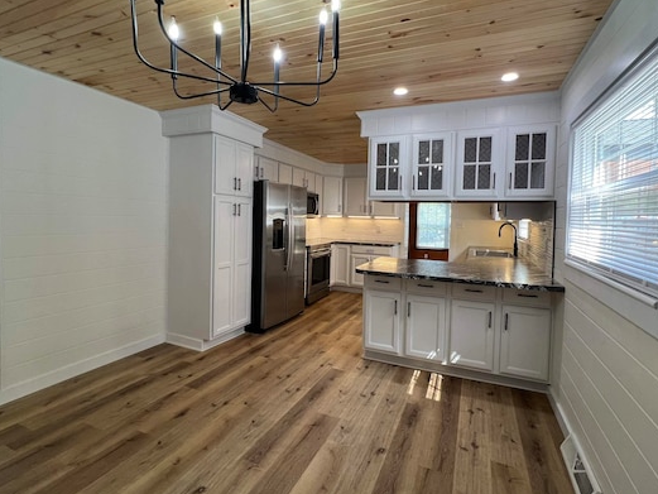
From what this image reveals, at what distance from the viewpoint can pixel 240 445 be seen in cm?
209

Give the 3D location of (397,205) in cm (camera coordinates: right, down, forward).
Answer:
(121, -76, 579)

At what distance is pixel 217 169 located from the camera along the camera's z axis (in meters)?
3.36

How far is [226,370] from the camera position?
10.0 feet

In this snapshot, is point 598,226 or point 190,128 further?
point 190,128

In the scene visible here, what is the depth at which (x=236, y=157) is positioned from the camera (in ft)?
11.8

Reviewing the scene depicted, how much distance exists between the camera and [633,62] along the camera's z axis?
1288 mm

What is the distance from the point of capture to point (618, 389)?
146 centimetres

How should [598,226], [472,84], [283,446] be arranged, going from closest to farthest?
[598,226]
[283,446]
[472,84]

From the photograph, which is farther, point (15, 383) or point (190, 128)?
point (190, 128)

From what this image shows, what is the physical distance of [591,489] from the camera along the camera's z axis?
5.43 feet

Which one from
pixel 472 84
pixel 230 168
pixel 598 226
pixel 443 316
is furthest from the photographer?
pixel 230 168

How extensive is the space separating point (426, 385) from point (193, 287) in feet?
7.90

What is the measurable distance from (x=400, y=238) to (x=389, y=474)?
4.43 m

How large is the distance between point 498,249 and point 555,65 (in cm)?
318

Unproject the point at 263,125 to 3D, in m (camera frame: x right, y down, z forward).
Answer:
(-0.74, -1.39, 3.72)

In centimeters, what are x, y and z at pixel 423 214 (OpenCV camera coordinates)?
(174, -62, 600)

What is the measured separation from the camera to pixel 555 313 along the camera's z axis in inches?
101

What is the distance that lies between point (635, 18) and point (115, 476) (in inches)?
128

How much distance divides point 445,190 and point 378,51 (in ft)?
4.74

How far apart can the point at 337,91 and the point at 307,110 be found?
1.74 feet

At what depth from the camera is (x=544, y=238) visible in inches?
118

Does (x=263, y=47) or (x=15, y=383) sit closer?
(x=263, y=47)
